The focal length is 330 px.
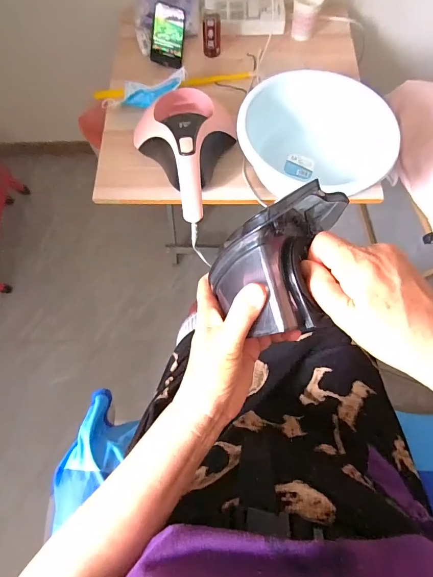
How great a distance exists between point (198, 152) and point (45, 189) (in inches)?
42.16

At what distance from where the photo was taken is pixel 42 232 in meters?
1.332

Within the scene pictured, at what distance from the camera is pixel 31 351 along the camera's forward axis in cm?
126.3

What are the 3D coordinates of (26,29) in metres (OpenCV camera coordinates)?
(-0.781, -1.068, 1.343)

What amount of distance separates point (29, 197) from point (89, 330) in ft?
1.988

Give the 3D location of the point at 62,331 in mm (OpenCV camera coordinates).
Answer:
(-607, 168, 1286)

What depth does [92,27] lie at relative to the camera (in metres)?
1.479

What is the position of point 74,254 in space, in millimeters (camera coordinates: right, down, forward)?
(-576, -140, 1326)

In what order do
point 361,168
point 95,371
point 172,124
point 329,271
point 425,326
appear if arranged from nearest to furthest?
point 425,326 → point 329,271 → point 172,124 → point 361,168 → point 95,371

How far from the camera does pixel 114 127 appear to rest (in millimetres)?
760

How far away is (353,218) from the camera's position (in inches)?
50.62

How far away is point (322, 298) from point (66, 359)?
3.959 ft

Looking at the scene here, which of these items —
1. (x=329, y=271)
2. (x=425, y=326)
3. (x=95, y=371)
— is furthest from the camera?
(x=95, y=371)

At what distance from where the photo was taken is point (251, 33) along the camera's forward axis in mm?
850

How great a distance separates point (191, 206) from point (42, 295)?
102.3cm

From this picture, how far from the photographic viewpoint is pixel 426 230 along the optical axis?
838 millimetres

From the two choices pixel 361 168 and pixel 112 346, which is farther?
pixel 112 346

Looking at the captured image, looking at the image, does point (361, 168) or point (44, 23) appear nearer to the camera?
point (361, 168)

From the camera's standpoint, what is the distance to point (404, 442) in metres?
0.502

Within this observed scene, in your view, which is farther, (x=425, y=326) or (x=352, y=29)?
(x=352, y=29)

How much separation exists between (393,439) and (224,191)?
20.79 inches

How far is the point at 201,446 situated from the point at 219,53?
0.915 m

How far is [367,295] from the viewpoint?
220 mm
